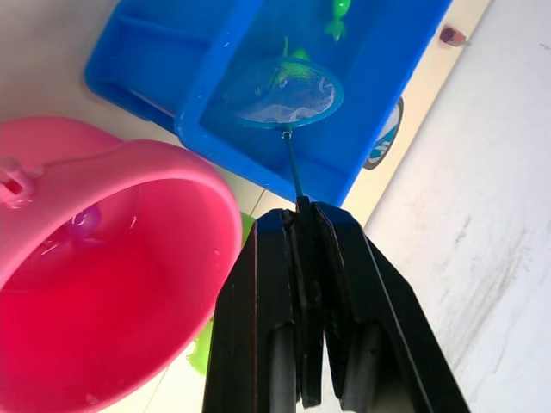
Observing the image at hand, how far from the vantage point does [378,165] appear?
0.513m

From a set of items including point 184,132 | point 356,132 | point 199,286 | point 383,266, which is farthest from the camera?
point 356,132

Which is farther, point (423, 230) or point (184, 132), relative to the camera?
point (423, 230)

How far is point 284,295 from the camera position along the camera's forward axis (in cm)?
6.0

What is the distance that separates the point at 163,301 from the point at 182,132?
0.100m

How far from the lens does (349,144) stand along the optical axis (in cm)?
26.3

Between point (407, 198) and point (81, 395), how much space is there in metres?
0.589

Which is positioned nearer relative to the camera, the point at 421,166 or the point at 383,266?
the point at 383,266

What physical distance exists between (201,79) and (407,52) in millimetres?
201

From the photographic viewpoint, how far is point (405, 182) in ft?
1.953

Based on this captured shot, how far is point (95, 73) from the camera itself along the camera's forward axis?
0.545ft

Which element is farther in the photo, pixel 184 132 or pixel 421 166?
pixel 421 166

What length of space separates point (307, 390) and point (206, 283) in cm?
11.4

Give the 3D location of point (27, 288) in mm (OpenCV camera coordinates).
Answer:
(-126, 43, 169)

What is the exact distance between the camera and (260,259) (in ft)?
0.219

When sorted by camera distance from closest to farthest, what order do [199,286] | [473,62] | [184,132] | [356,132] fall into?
[184,132]
[199,286]
[356,132]
[473,62]

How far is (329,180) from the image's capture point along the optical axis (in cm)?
26.1

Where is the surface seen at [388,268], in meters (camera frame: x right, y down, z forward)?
(0.022, 0.013, 0.066)

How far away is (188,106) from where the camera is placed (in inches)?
4.82

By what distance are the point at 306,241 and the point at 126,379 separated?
0.413 feet

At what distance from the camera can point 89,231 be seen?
18.5cm

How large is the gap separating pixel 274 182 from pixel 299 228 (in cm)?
11.2

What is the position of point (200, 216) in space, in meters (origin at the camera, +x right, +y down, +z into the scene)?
(-0.038, 0.006, 0.170)
